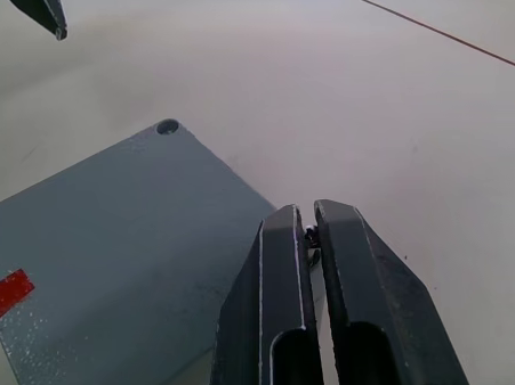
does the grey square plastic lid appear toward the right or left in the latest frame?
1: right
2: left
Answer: 2: left
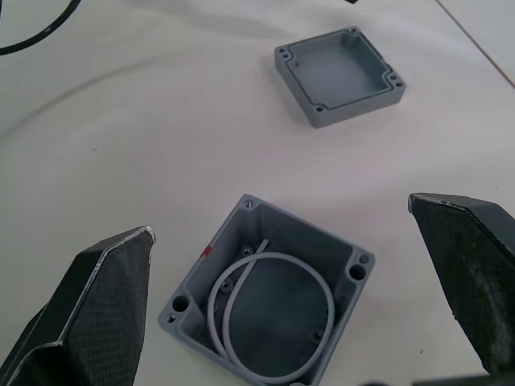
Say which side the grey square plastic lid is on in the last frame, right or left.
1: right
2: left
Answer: 1: right
